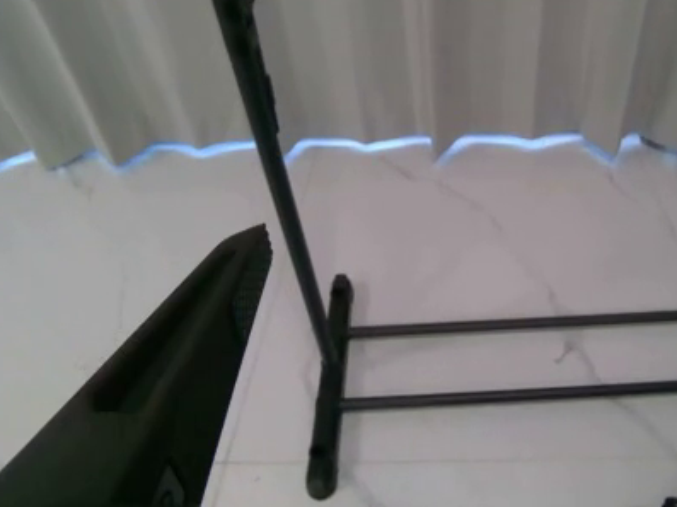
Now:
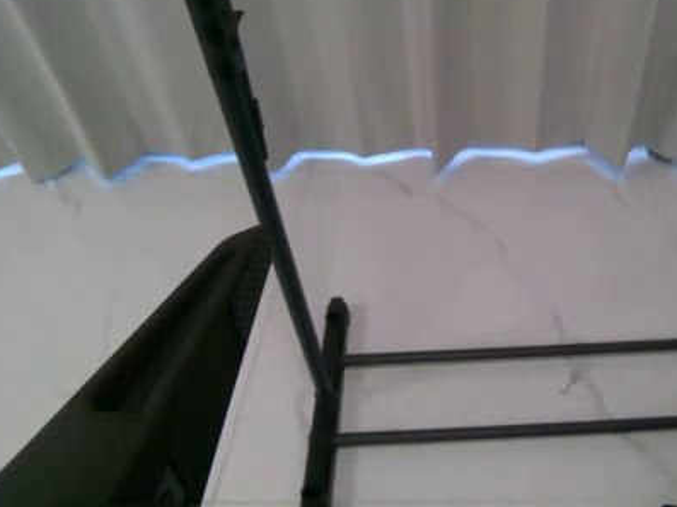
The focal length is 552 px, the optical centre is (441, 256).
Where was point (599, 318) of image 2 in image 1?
[592, 293]
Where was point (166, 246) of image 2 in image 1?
[176, 229]
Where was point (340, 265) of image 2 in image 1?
[343, 245]
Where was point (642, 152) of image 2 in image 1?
[635, 139]
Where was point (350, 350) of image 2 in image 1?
[354, 323]
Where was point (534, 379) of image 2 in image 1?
[530, 350]
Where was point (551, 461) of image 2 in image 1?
[546, 424]
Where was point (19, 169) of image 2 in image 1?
[32, 157]
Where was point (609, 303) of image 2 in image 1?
[602, 279]
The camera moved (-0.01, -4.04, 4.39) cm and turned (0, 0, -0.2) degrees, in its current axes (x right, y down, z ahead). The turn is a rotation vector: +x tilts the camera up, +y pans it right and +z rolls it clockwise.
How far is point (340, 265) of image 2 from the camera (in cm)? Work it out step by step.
Same point in image 1: (343, 245)
Lens distortion: small
Corrected for the turn = (343, 245) rotated by (0, 0, 0.2) degrees = (343, 245)
Disparity in y = 245 − 265 = -20 px
Pixels from centre = 245 − 256 = -11 px
Depth = (focal length × move down − pixels from centre × move ahead) / disparity = (552 × (-4.04) − (-11) × 4.39) / (-20) = (-2230.08 − (-48.29)) / (-20) = -2181.79 / (-20) = 109.1 cm
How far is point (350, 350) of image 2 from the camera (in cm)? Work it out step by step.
Same point in image 1: (354, 323)
Lens distortion: small
Corrected for the turn = (354, 323) rotated by (0, 0, 0.2) degrees = (354, 323)
Disparity in y = 323 − 350 = -27 px
Pixels from centre = 323 − 256 = 67 px
Depth = (focal length × move down − pixels from centre × move ahead) / disparity = (552 × (-4.04) − 67 × 4.39) / (-27) = (-2230.08 − 294.13) / (-27) = -2524.21 / (-27) = 93.5 cm
